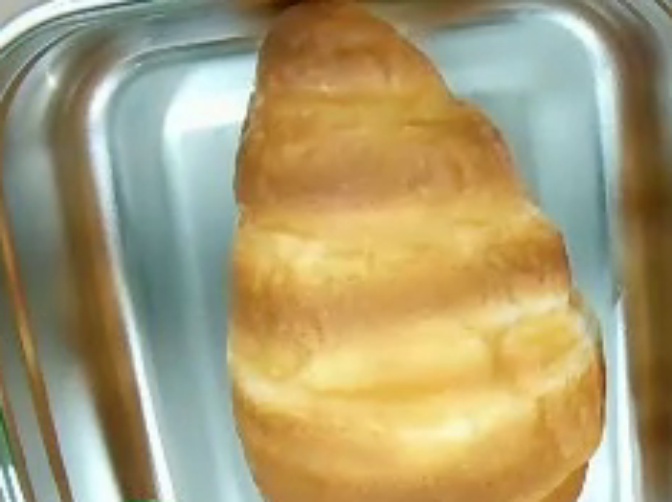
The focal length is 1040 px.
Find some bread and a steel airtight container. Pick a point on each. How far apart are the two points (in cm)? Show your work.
Bread: at (414, 357), depth ≈ 16.7 cm
Steel airtight container: at (1, 245), depth ≈ 15.5 cm
Offset in the image plane ≈ 6.9 cm
Depth offset = 16.7 − 15.5 = 1.2 cm
Total distance = √(offset in the image plane² + depth offset²) = √(6.9² + 1.2²) = 7.0 cm
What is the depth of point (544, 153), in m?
0.20
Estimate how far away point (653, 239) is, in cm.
20.4
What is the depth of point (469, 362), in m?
0.17
